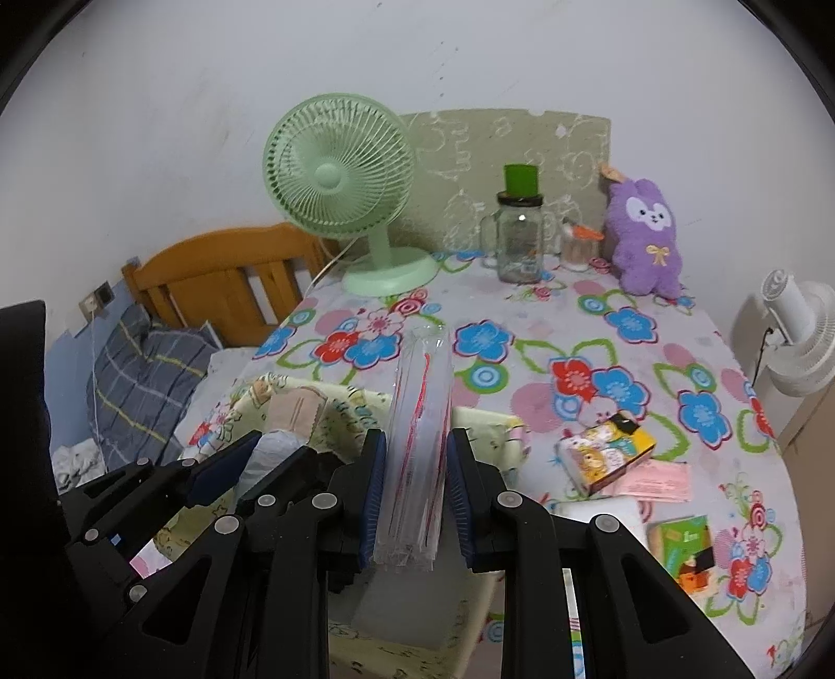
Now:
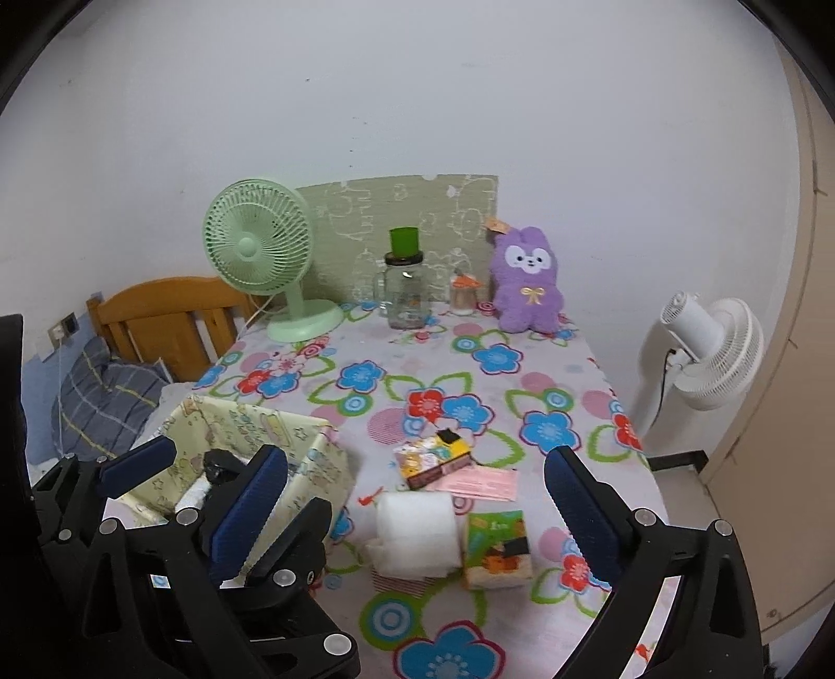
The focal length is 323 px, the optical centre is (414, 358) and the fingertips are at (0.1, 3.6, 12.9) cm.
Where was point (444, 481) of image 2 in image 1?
[624, 482]
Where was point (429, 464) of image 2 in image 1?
[615, 463]
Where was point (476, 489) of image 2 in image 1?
[656, 490]
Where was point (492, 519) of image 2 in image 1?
[684, 529]
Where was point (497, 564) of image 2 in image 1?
[690, 582]
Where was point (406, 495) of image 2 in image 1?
[593, 506]
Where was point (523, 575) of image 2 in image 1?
[712, 592]
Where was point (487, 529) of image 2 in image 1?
[680, 542]
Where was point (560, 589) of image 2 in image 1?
[727, 599]
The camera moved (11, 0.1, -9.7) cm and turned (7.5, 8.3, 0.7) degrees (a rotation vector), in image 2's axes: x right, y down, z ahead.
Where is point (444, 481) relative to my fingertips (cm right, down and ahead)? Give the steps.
In image 1: (624, 482)
Lens distortion: too large to triangulate
Depth ~ 31.2 cm
Right of the camera ~ 3.1 cm
Down from the camera ~ 12.6 cm
Offset = (right, down, depth) - fingertips = (3.1, 12.6, 31.2) - (0.1, 3.6, 12.9) = (3.0, 9.0, 18.3) cm
Would the fingertips close on that exact spot? no
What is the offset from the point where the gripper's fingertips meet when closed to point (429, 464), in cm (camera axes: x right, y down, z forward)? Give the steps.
In image 1: (615, 463)
Lens distortion: too large to triangulate
Depth ~ 30.5 cm
Right of the camera ~ 1.4 cm
Down from the camera ~ 10.5 cm
Offset = (right, down, depth) - fingertips = (1.4, 10.5, 30.5) - (0.1, 3.6, 12.9) = (1.3, 6.9, 17.6) cm
Would the fingertips close on that exact spot? no
